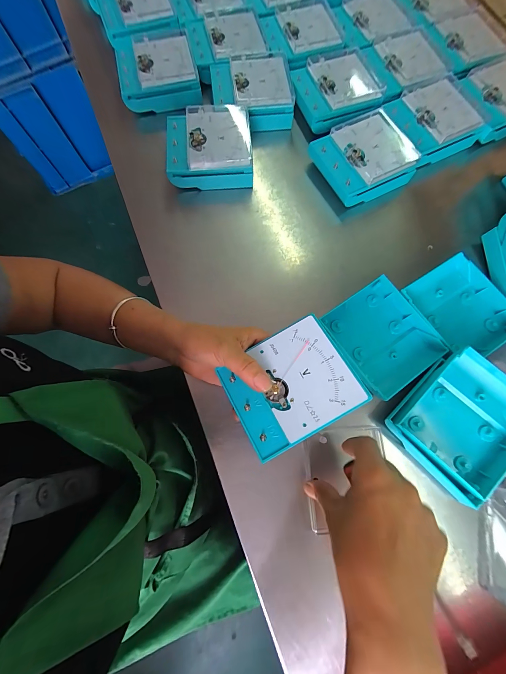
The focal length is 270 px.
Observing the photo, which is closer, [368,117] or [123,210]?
[368,117]

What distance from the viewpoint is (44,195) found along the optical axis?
4.845ft

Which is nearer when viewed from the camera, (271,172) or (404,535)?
(404,535)

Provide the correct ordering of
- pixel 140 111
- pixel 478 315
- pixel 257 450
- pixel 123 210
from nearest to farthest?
pixel 257 450, pixel 478 315, pixel 140 111, pixel 123 210

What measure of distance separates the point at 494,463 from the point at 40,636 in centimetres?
38.9

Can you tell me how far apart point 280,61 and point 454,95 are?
0.25 m

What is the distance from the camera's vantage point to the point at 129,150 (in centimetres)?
53.5

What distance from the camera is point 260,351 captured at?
267 millimetres

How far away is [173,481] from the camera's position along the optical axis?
1.254 feet

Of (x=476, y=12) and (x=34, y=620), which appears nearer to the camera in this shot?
(x=34, y=620)

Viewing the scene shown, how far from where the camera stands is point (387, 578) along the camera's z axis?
165 millimetres

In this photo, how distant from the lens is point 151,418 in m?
0.40

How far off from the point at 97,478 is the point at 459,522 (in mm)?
354

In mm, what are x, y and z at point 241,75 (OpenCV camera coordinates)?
(-17, -378, 396)

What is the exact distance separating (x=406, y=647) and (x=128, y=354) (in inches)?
26.09

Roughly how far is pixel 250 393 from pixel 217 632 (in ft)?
3.52

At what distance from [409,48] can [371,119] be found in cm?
15.5

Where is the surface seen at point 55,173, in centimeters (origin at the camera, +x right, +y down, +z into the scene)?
(-85.9, -71.2, 119.1)

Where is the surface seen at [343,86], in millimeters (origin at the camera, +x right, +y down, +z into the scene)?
(132, -367, 400)

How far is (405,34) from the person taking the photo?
0.42 meters

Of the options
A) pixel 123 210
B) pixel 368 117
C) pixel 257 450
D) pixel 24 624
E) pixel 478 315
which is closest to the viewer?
pixel 24 624

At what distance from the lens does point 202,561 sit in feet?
1.45

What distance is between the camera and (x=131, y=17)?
0.42 m
